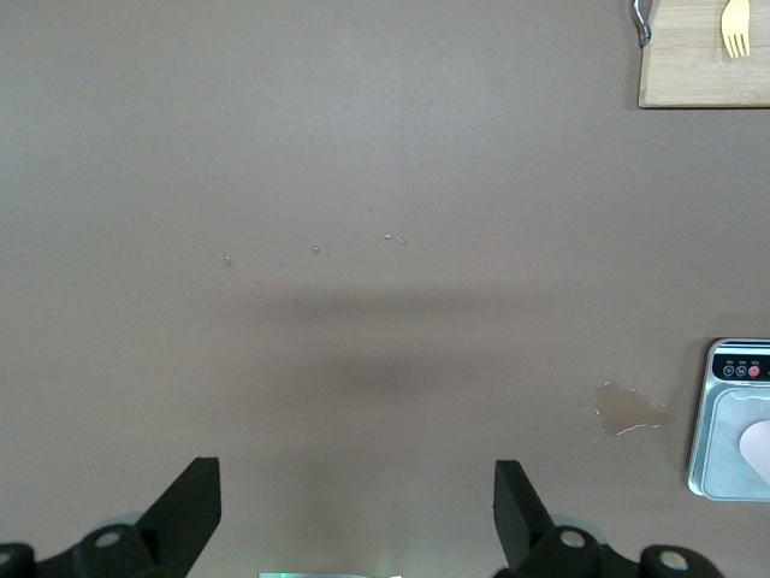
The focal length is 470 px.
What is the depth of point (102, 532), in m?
0.10
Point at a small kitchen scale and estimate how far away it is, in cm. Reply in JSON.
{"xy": [730, 444], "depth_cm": 54.3}
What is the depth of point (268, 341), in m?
0.56
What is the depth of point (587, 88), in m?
0.49
